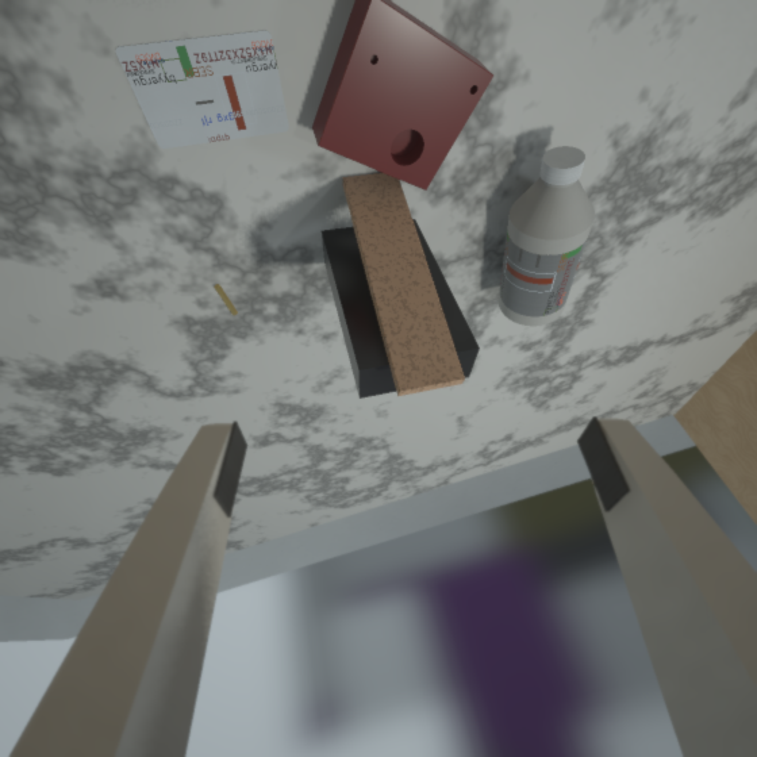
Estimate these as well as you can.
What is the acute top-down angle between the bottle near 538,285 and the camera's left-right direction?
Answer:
about 80 degrees
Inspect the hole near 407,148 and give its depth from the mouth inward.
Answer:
about 1.6 centimetres
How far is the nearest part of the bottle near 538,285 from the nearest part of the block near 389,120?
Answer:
about 7.4 centimetres
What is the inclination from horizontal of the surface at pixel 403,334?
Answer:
about 76 degrees
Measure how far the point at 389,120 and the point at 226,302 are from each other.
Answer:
about 21.1 centimetres
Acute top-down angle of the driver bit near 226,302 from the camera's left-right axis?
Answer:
about 81 degrees
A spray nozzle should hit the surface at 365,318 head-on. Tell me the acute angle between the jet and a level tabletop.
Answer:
about 0 degrees
